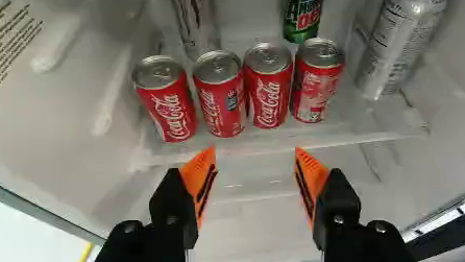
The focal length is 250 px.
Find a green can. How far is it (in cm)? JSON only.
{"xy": [304, 3], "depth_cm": 39.7}
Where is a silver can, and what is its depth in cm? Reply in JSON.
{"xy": [193, 12], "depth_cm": 36.0}
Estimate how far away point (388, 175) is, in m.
0.445
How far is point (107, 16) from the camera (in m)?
0.289
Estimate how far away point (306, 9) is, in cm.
40.5
